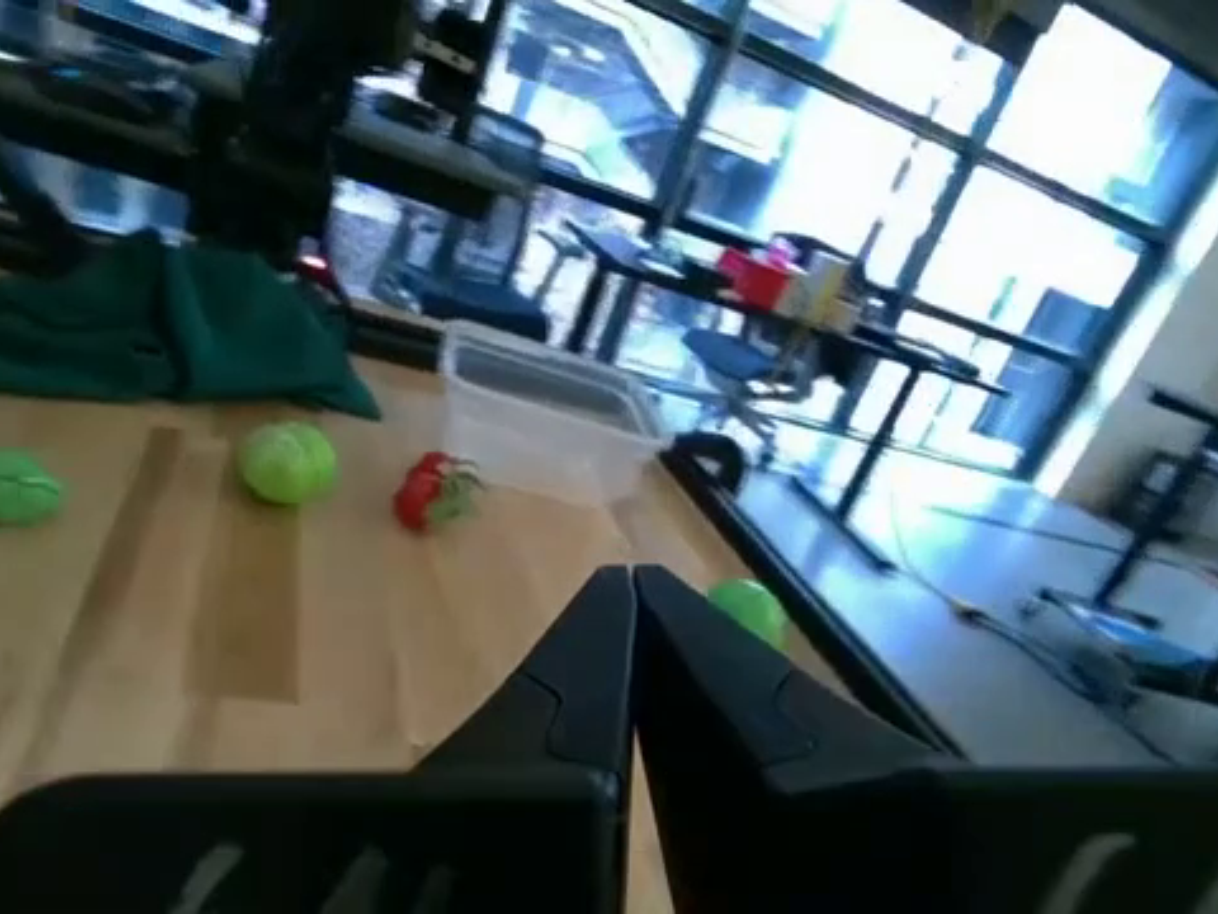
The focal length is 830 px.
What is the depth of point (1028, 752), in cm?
224.2
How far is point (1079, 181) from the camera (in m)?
4.040
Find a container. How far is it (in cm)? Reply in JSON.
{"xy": [564, 453], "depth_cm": 60.8}
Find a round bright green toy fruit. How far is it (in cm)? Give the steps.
Position in the image: (288, 458)
Edge pixels: (239, 463), (336, 463)
Span in the image = 336 - 239 = 97 px
Real span ~ 5.1 cm
Depth = focal length * real span / span in the image = 830 * 5.1 / 97 = 43.6 cm
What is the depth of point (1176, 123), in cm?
399.8
